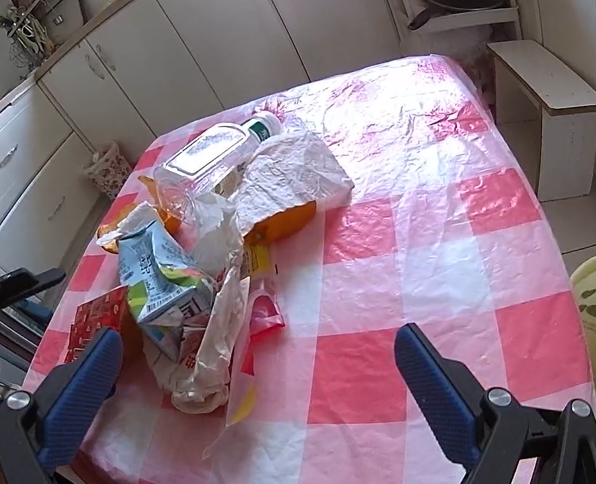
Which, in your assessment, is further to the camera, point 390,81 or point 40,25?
point 40,25

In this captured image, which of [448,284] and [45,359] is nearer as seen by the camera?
[448,284]

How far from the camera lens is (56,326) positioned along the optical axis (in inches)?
12.59

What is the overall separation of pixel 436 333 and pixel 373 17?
1119 millimetres

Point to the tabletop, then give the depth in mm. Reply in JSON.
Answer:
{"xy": [449, 286], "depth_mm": 203}

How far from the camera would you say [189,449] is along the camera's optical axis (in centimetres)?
18.9

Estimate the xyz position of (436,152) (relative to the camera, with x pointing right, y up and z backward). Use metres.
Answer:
(0.130, 0.082, -0.286)

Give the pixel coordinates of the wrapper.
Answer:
(96, 318)

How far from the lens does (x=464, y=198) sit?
24.2 centimetres

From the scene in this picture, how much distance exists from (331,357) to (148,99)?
1.390 m

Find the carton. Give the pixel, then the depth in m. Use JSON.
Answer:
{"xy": [161, 286], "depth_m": 0.221}

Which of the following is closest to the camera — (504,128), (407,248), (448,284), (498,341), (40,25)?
(498,341)

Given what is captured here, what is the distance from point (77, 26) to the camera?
122.9cm

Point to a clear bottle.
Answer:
(210, 161)

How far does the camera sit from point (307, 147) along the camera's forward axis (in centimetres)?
30.2

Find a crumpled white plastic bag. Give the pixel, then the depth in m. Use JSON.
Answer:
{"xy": [210, 351], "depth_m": 0.198}

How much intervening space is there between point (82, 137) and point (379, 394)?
1.722 metres

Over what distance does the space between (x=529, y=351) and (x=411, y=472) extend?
0.093 m

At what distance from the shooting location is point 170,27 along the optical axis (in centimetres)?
98.6

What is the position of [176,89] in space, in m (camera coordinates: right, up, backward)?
(-0.481, 0.624, -1.200)

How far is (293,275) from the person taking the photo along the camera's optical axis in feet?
0.854

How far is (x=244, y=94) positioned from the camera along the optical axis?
1.217 meters
